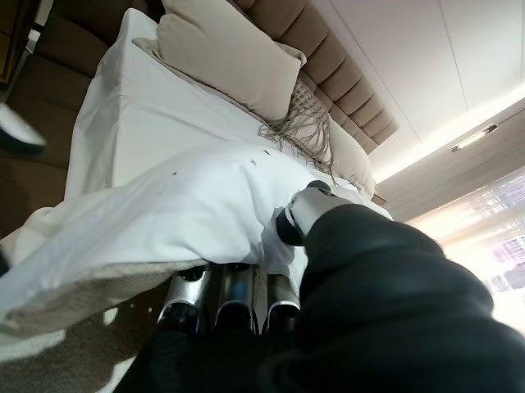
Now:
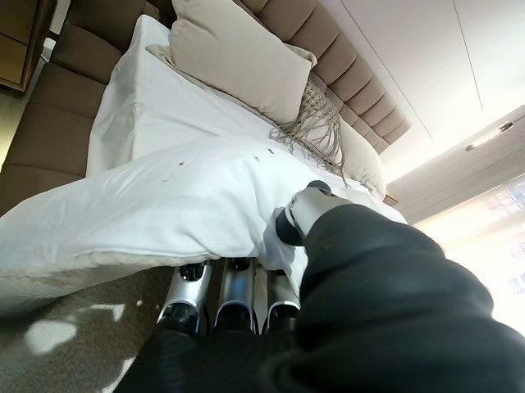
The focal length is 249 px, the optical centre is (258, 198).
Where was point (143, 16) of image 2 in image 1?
[131, 10]
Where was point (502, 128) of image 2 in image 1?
[487, 130]
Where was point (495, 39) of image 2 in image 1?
[480, 42]
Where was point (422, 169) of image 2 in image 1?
[410, 170]
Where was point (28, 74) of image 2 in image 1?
[11, 65]
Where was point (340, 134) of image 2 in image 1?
[329, 133]
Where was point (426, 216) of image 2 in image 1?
[415, 216]
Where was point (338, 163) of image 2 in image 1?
[327, 161]
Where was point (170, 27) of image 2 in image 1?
[158, 21]
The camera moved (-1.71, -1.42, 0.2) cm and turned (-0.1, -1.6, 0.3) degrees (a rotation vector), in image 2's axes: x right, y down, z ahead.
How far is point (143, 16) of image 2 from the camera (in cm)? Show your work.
Same point in image 1: (131, 10)
Lens distortion: small
With the camera's turn undone = (131, 10) rotated by (0.1, 1.6, -0.3) degrees = (139, 13)
Shift in x = 139 - 143 = -4 px, too small to triangulate
Depth by eye ≈ 81.6 cm
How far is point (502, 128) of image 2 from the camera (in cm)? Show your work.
Same point in image 1: (487, 130)
Lens distortion: small
With the camera's turn undone = (487, 130) rotated by (0.1, 1.6, -0.3) degrees = (500, 126)
Shift in x = 500 - 502 = -2 px, too small to triangulate
Depth by eye ≈ 196.5 cm
